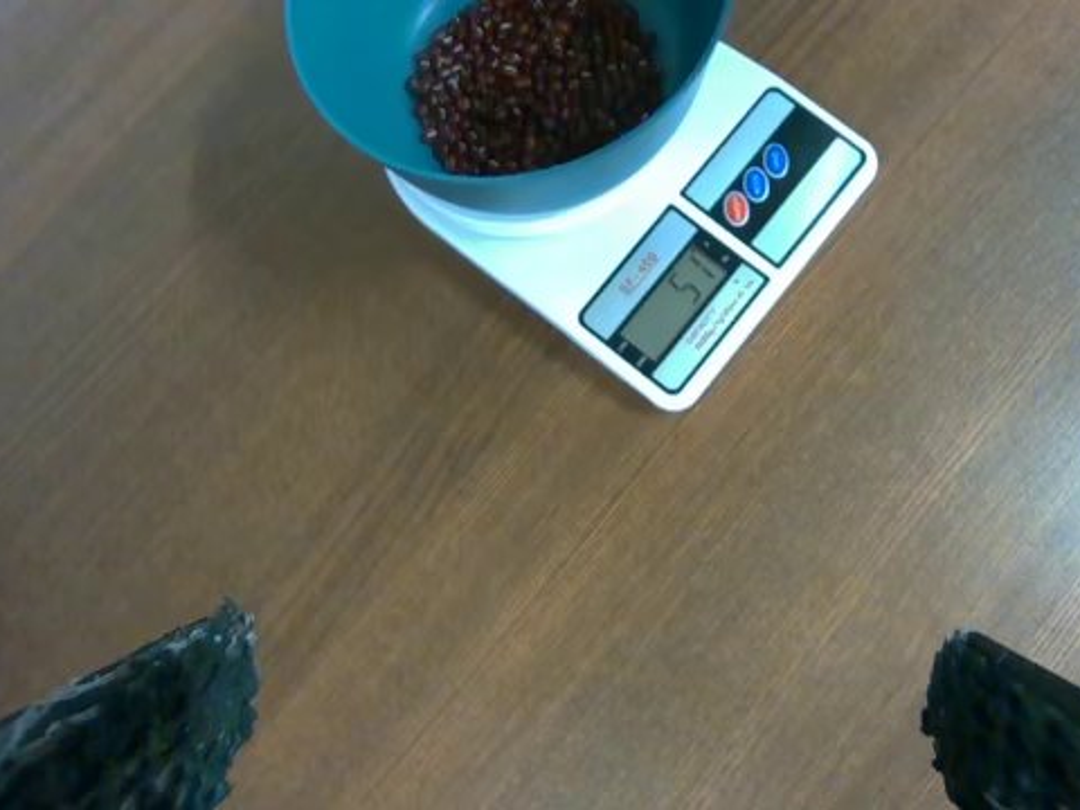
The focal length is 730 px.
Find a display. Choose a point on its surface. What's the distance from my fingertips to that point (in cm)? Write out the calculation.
Where the fingertips would meet: pixel (597, 665), depth ~ 9.5 cm
Display: pixel (664, 313), depth ~ 32.0 cm
Ahead = object depth - fingertip depth = 32.0 - 9.5 = 22.5 cm
Right of the fingertips ~ 2.7 cm
Down from the fingertips ~ -7.4 cm
Straight-line distance = sqrt(ahead**2 + right**2 + down**2) = sqrt(22.5**2 + 2.7**2 + (-7.4)**2) = 23.8 cm
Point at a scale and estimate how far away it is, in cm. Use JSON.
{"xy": [655, 268], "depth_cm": 32.3}
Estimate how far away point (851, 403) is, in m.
0.320
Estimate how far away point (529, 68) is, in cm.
32.3
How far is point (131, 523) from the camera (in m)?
0.349
